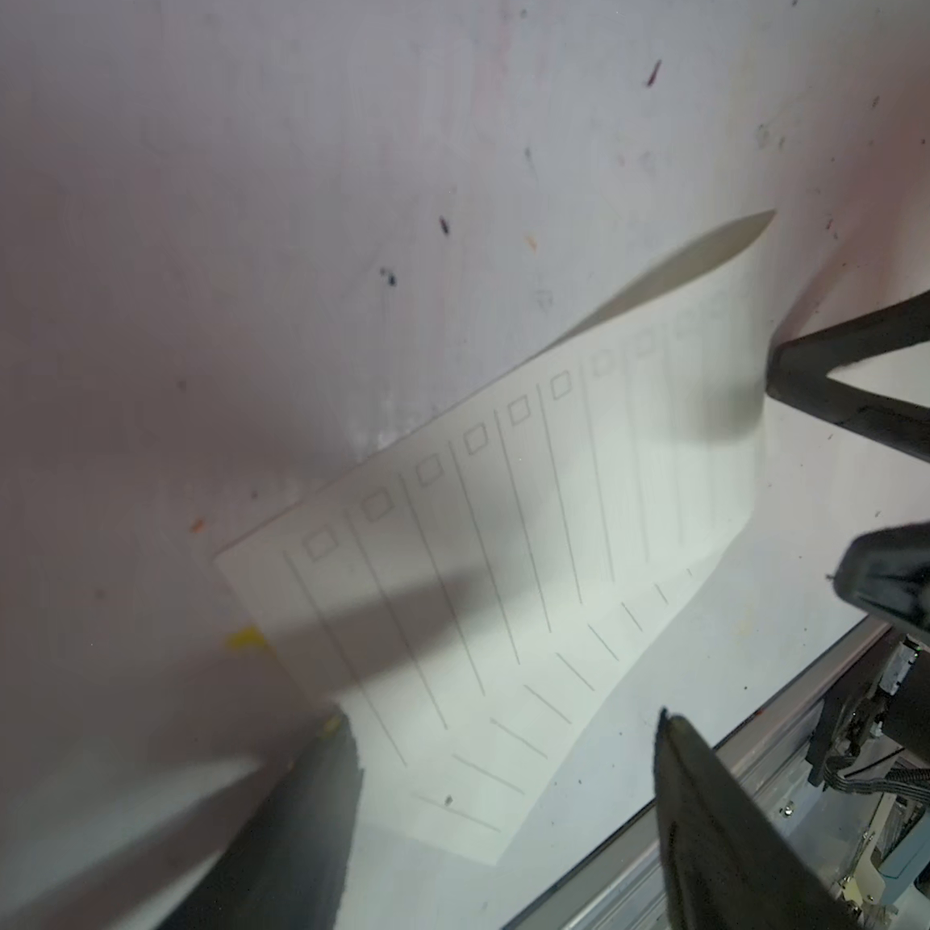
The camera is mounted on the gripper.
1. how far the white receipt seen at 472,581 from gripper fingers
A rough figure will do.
Around 3 cm
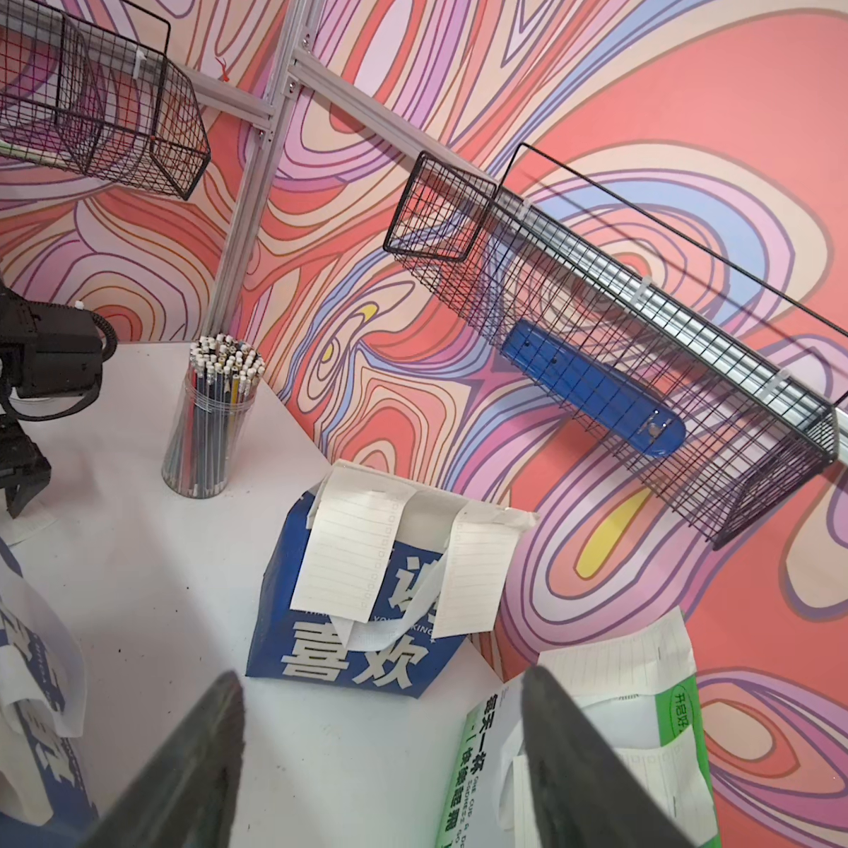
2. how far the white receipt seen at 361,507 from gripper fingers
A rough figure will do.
Around 29 cm
